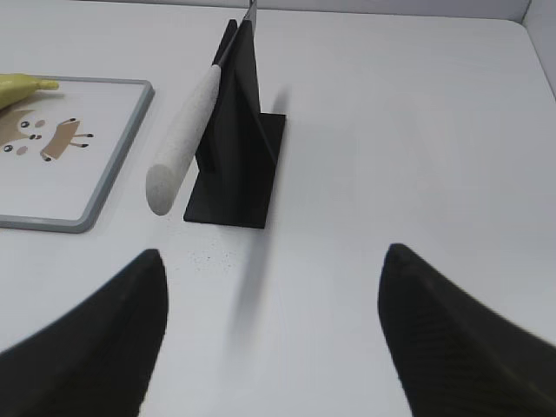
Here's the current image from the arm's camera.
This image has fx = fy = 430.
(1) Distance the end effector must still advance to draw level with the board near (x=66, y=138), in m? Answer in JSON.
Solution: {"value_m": 0.360}
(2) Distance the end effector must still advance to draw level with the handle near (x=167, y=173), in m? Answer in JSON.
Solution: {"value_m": 0.131}
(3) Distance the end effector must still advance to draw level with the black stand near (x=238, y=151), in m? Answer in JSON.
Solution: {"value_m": 0.268}
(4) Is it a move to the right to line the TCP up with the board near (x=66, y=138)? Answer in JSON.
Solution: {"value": false}
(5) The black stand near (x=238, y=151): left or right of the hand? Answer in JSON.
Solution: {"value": "left"}
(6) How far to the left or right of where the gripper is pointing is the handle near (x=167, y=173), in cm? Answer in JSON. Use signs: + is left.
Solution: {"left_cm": 6.0}
